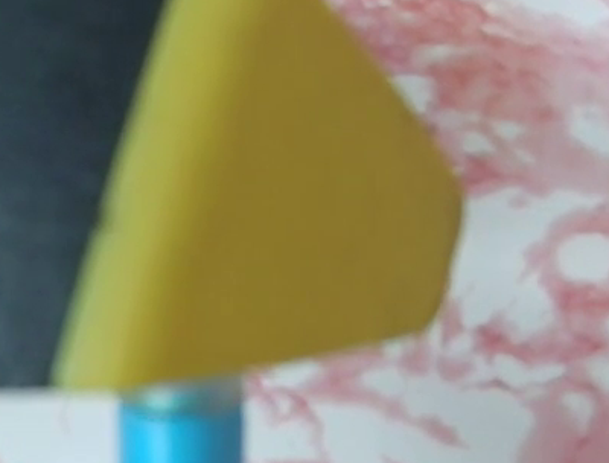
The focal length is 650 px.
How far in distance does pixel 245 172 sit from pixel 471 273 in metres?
0.240

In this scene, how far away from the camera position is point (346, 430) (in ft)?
0.794

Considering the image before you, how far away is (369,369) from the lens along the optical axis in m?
0.254

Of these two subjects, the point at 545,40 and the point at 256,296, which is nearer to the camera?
the point at 256,296

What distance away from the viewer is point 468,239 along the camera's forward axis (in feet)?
0.906

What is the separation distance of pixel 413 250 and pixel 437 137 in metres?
0.262

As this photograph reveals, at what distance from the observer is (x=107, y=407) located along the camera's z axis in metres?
0.266

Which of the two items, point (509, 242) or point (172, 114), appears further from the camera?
point (509, 242)

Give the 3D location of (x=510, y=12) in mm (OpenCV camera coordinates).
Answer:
(127, -126, 346)

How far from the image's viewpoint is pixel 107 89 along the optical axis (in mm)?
38

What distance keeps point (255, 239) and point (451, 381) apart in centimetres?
22.0

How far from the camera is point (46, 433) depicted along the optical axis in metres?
0.263

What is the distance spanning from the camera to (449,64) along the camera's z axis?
0.333 metres

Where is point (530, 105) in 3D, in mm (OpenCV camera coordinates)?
(119, -63, 308)

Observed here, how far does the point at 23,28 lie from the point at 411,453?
0.744 ft

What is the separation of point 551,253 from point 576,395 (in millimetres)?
64

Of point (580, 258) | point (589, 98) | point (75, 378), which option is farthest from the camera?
point (589, 98)

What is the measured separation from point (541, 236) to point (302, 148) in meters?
0.249

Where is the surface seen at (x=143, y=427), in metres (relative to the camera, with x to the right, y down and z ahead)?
(-0.015, 0.019, 0.059)

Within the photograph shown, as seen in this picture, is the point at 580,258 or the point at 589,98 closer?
the point at 580,258

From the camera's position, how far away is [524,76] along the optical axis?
1.043 ft

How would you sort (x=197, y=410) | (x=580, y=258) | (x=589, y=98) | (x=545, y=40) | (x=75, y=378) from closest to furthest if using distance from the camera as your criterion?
(x=75, y=378), (x=197, y=410), (x=580, y=258), (x=589, y=98), (x=545, y=40)

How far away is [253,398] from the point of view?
0.844ft
